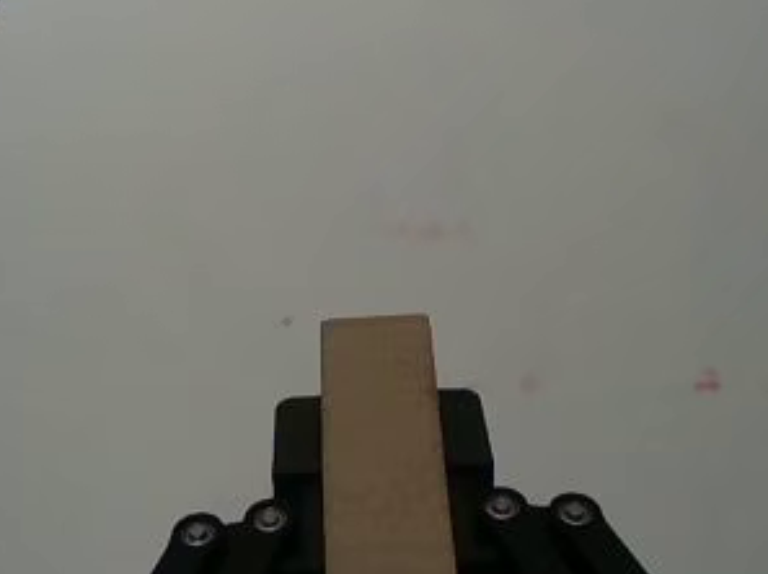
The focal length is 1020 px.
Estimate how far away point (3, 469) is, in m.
0.248
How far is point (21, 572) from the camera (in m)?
0.232
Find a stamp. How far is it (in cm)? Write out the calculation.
Position in the image: (386, 458)
Edge pixels: (321, 479), (448, 472)
Span in pixels = √((448 - 321)² + (479 - 472)²) = 127 px
Physical span ≈ 1.8 cm
Depth = focal length · physical span / span in pixels = 1020 · 1.8 / 127 = 14.5 cm
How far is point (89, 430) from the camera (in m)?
0.255
